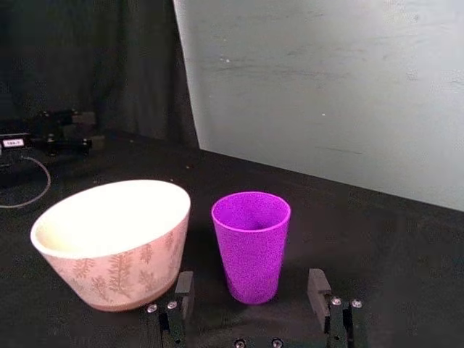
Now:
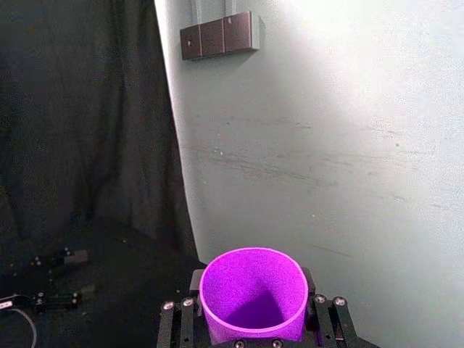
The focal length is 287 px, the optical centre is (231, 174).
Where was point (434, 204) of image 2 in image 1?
[453, 80]
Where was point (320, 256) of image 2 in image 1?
[329, 157]
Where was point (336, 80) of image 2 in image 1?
out of view
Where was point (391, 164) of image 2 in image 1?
[409, 42]
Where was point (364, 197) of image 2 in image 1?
[377, 85]
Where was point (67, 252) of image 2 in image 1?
[75, 112]
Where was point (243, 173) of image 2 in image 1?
[250, 80]
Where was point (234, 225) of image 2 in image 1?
[241, 139]
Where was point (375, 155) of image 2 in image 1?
[392, 34]
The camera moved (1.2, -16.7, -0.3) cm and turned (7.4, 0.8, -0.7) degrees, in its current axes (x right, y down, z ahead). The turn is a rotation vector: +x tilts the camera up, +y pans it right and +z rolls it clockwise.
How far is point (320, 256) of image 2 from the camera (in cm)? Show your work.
In image 1: (329, 157)
Lens distortion: small
Corrected for the turn = (329, 157) rotated by (-7.4, -0.8, 0.7) degrees = (325, 195)
Disparity in y = 195 - 256 = -61 px
Pixels from centre = 195 - 174 = 21 px
Depth = (focal length * move down - pixels from centre * move ahead) / disparity = (287 * (-16.7) - 21 * (-0.3)) / (-61) = (-4792.9 - (-6.3)) / (-61) = -4786.6 / (-61) = 78.5 cm
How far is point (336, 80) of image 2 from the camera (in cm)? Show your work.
In image 1: out of view, so can't triangulate
Depth by eye: about 64.4 cm
